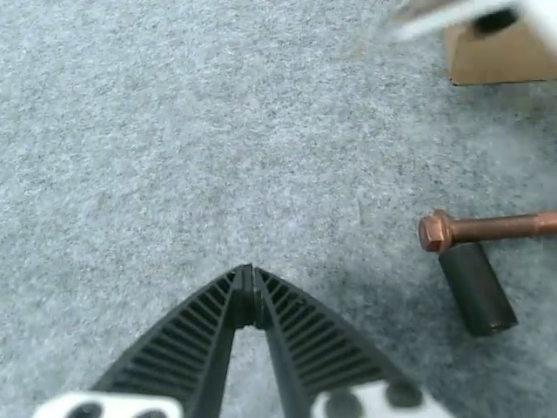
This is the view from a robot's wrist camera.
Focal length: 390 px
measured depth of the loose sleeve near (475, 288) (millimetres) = 154
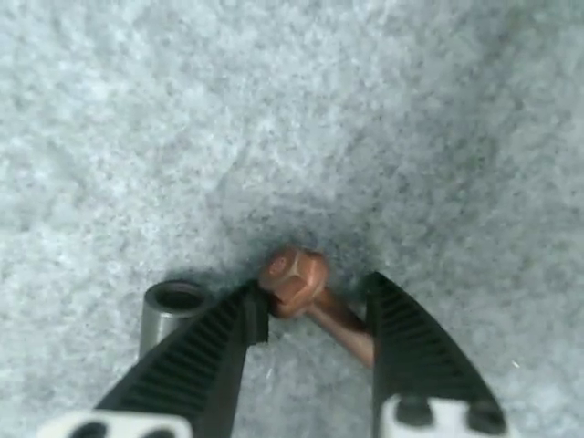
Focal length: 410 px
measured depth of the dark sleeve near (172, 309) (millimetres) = 102
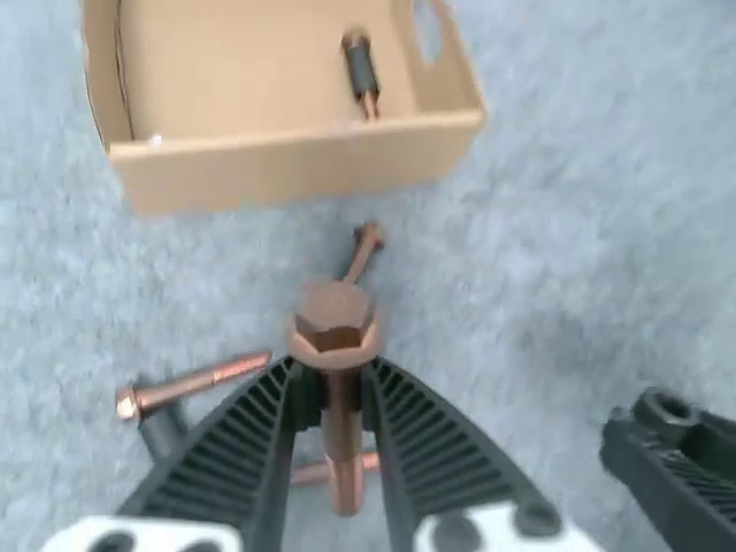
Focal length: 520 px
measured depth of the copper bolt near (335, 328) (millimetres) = 106
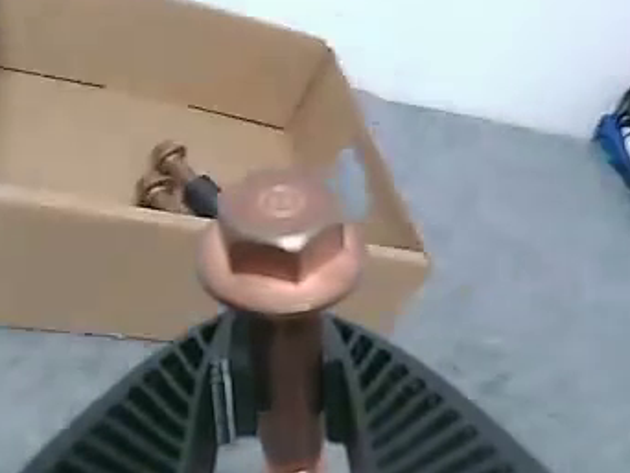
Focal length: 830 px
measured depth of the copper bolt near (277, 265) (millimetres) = 108
